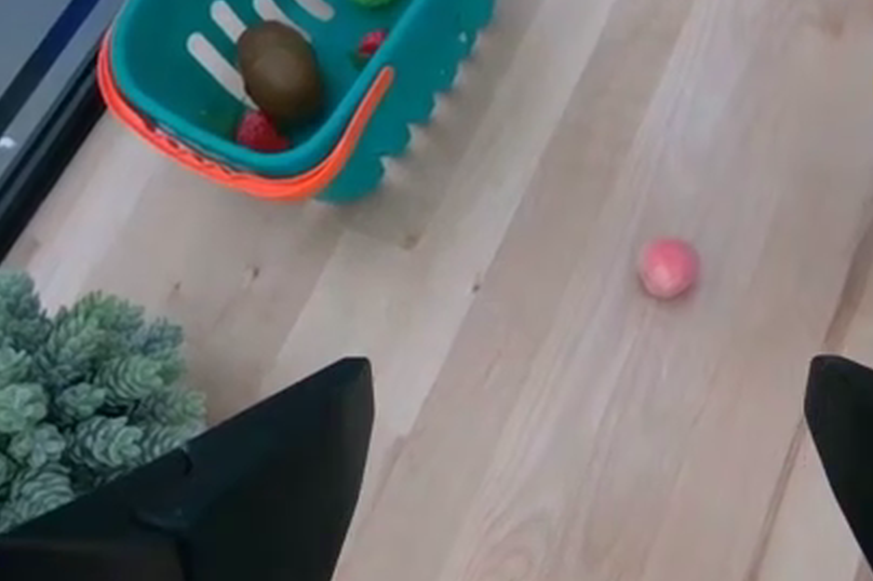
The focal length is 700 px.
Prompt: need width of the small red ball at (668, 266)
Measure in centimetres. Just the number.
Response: 3.0

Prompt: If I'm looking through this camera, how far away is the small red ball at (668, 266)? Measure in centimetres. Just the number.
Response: 37.2

